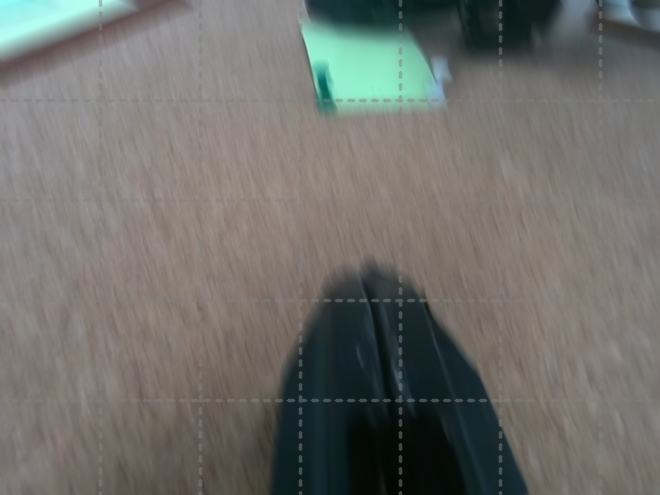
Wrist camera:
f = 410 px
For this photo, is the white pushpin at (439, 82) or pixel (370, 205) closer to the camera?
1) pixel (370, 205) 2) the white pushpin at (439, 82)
1

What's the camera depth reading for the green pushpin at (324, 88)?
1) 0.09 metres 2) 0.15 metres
2

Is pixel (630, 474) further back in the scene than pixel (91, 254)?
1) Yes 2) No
2

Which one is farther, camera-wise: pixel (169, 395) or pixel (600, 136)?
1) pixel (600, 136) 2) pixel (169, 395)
1

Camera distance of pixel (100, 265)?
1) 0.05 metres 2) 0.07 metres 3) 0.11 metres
3

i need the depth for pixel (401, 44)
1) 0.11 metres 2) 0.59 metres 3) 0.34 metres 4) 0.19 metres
4

